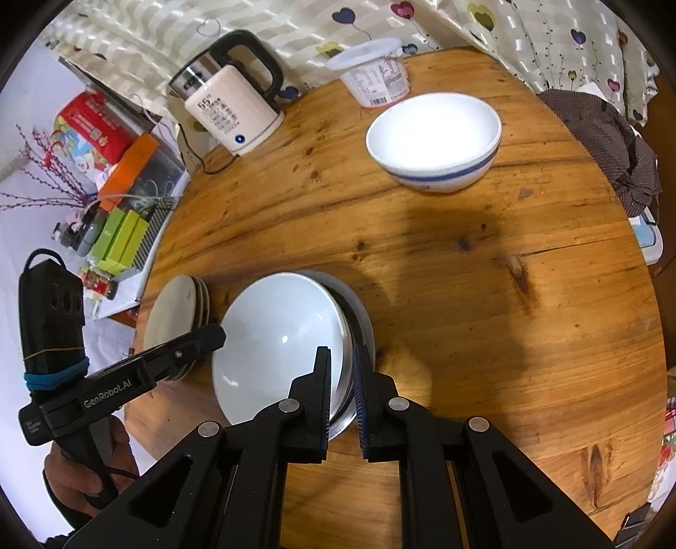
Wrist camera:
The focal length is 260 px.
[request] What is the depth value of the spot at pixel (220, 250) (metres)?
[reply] 0.346 m.
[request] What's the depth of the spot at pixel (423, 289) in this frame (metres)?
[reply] 0.187 m.
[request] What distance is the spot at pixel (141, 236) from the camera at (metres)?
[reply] 0.560 m.
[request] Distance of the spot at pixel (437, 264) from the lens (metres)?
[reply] 0.188 m.
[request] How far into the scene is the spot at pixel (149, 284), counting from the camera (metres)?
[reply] 0.464 m.
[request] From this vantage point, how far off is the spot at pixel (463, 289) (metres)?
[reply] 0.172 m.
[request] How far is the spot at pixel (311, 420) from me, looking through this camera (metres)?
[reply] 0.074 m.
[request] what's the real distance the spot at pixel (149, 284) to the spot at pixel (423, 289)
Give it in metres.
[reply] 0.553 m.
